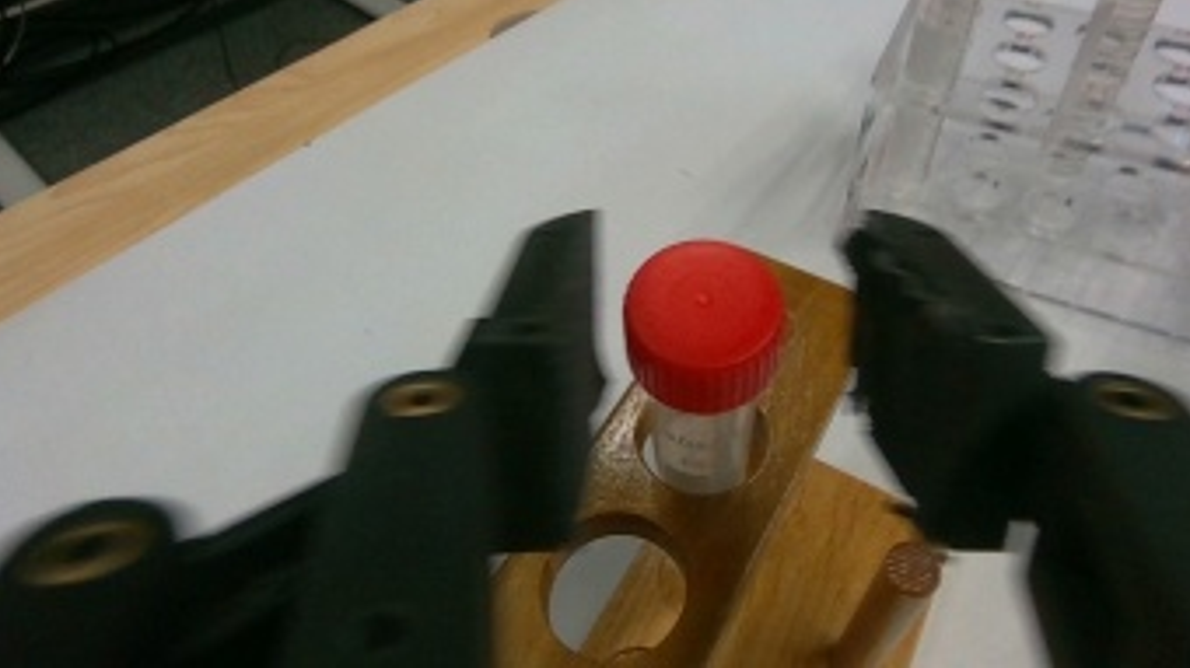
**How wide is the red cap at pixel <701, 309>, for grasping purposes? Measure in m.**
0.019 meters

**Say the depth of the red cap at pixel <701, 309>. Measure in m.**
0.095 meters

